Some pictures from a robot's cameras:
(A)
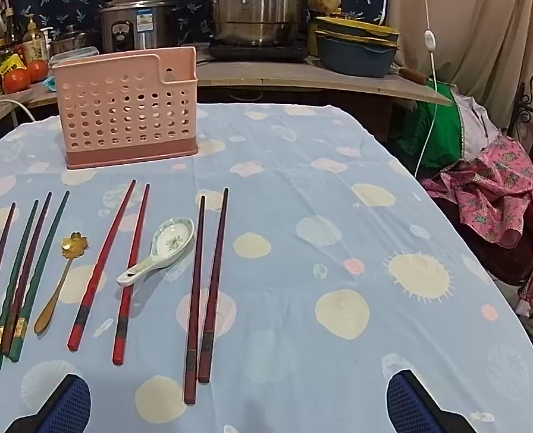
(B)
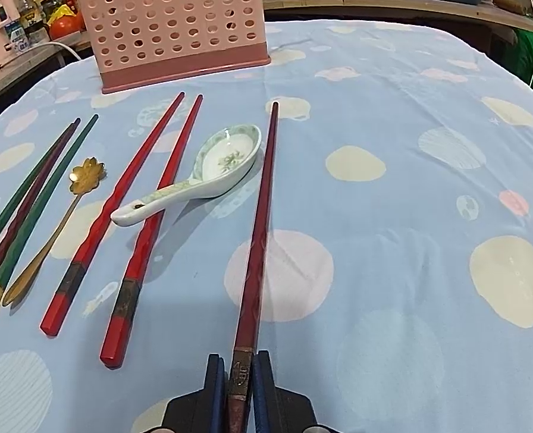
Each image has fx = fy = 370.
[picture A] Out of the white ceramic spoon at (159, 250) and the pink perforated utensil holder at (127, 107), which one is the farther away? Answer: the pink perforated utensil holder
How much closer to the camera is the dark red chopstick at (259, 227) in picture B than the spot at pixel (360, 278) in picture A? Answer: 5.5 inches
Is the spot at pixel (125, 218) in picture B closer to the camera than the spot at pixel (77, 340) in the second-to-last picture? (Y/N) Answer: Y
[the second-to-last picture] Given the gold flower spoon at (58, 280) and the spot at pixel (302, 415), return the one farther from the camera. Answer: the gold flower spoon at (58, 280)
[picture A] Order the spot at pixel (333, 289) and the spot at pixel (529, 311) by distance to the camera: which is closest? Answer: the spot at pixel (333, 289)
